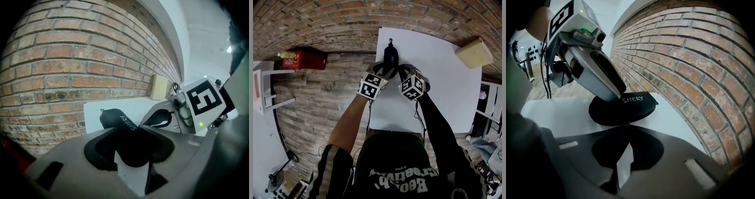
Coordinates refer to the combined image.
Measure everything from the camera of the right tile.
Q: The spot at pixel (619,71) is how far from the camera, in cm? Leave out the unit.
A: 85.0
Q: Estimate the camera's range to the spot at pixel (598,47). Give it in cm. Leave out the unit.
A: 9.2
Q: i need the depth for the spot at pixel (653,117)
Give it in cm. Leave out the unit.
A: 16.7
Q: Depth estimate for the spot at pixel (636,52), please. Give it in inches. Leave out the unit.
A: 17.4
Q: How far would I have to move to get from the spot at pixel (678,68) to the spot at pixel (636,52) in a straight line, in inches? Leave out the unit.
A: 15.8
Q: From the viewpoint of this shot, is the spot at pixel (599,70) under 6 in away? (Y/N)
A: Y
